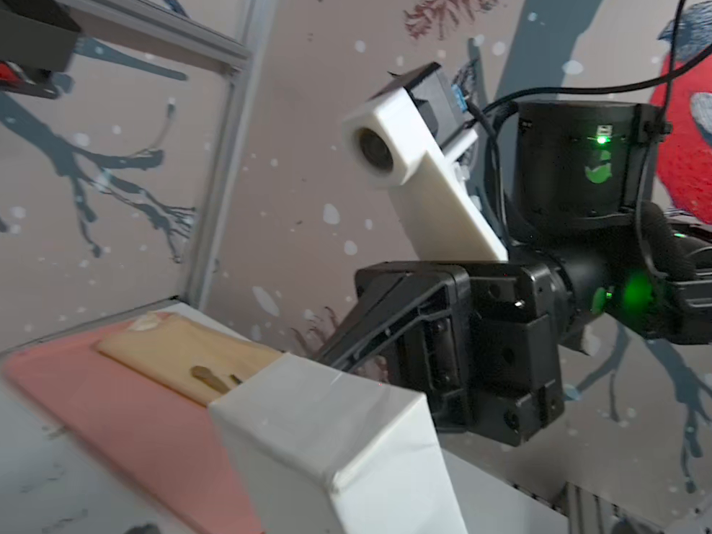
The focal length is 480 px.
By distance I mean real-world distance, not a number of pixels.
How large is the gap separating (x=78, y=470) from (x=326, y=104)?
0.577m

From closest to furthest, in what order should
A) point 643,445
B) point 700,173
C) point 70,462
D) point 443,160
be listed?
point 443,160
point 70,462
point 700,173
point 643,445

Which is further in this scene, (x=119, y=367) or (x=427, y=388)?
(x=119, y=367)

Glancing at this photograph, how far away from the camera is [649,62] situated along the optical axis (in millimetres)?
613

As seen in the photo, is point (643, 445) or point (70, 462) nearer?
point (70, 462)

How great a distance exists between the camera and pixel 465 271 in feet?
0.659

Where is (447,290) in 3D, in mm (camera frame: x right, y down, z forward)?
(38, 9, 195)

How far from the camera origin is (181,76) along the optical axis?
2.493ft

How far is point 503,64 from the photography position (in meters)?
0.681

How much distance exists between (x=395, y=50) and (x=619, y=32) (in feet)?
1.013

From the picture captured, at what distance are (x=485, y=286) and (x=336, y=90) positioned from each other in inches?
25.65

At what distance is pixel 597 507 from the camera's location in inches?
28.01

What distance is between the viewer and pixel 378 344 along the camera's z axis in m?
0.190

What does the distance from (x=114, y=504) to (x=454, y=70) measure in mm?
654

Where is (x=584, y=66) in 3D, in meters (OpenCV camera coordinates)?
(0.310, -0.254, 0.642)

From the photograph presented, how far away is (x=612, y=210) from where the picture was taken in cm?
24.5

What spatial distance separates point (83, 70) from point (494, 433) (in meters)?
0.652

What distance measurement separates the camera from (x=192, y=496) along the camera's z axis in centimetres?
50.5

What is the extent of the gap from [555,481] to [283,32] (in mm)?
812

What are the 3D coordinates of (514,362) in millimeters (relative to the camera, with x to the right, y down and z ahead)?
(65, 37, 194)

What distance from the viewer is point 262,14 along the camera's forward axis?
80.9 cm

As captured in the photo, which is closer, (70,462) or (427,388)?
(427,388)

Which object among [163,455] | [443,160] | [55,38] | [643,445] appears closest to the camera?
[443,160]
